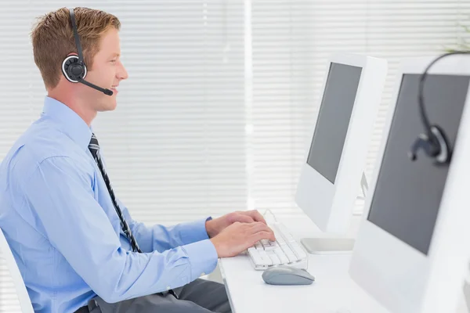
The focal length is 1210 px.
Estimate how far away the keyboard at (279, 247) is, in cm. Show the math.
Endpoints: (248, 253), (305, 253)
Physical span ~ 12.4 cm
Apparent span = 305 - 248 = 57 px
Distance from the camera = focal length * physical span / apparent span = 1210 * 12.4 / 57 = 263.2 cm
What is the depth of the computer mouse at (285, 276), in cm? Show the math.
Endpoints: (261, 276), (313, 277)
Physical span ~ 10.6 cm
Apparent span = sqrt((313 - 261)**2 + (277 - 276)**2) = 52 px
Distance from the camera = focal length * physical span / apparent span = 1210 * 10.6 / 52 = 246.7 cm
